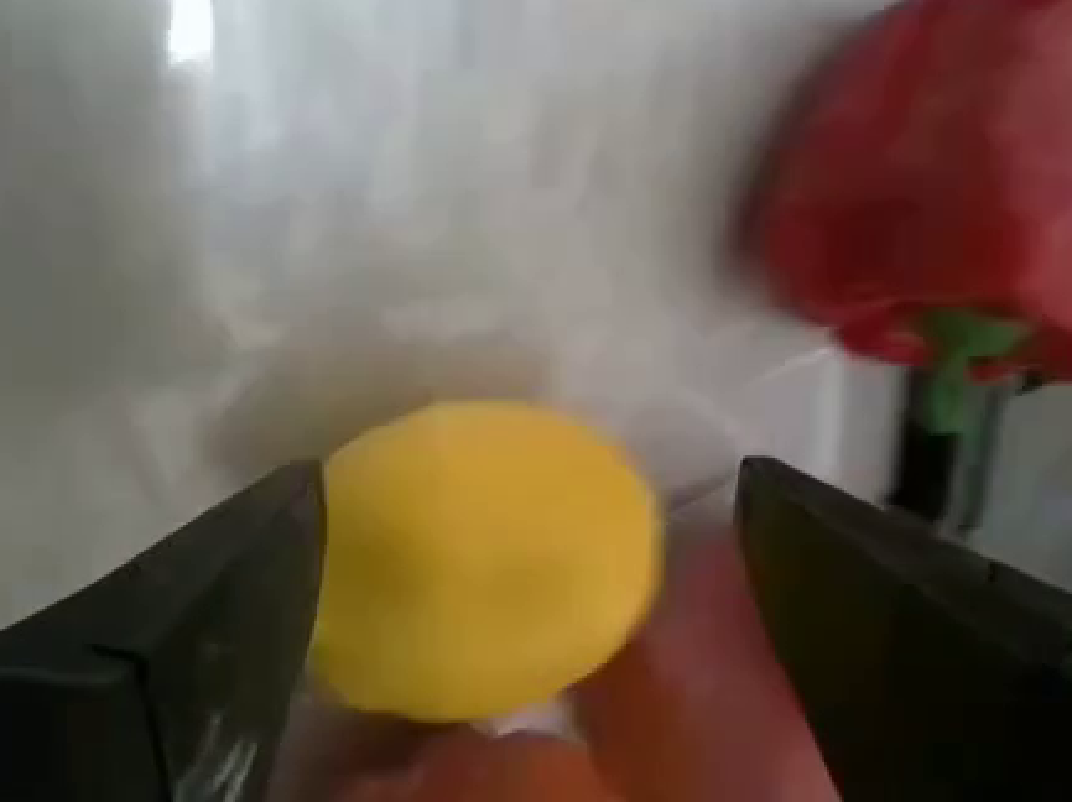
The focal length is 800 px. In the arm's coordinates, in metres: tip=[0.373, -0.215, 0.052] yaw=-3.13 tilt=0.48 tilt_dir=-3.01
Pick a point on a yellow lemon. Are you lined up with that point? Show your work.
Yellow lemon: pixel (486, 560)
Where the gripper would land: (470, 451)
Gap right in the picture: about -0.002 m
Gap up in the picture: about -0.014 m
Picture right, in the arm's axes = (cos(yaw), sin(yaw)) = (cos(-3.13), sin(-3.13)) = (-1.000, -0.012)
Picture up, in the arm's axes = (-sin(yaw), cos(yaw)) = (0.012, -1.000)
Move = gap right * picture right + gap up * picture up = -0.002 * (-1.000, -0.012) + (-0.014) * (0.012, -1.000) = (0.002, 0.014) m
Goal = tip + move = (0.373, -0.215) + (0.002, 0.014) = (0.375, -0.201) m
Length of the move = sqrt(0.002^2 + 0.014^2) = 0.014 m
Lined up (within 0.02 m)? 0.014 < 0.02, so yes
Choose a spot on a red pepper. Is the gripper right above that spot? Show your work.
Red pepper: pixel (996, 206)
Where the gripper would land: (470, 451)
Gap right in the picture: about 0.085 m
Gap up in the picture: about 0.036 m
Picture right, in the arm's axes = (cos(yaw), sin(yaw)) = (cos(-3.13), sin(-3.13)) = (-1.000, -0.012)
Picture up, in the arm's axes = (-sin(yaw), cos(yaw)) = (0.012, -1.000)
Move = gap right * picture right + gap up * picture up = 0.085 * (-1.000, -0.012) + 0.036 * (0.012, -1.000) = (-0.085, -0.037) m
Goal = tip + move = (0.373, -0.215) + (-0.085, -0.037) = (0.288, -0.252) m
Length of the move = sqrt((-0.085)^2 + (-0.037)^2) = 0.093 m
Lined up (within 0.02 m)? 0.093 >= 0.02, so no
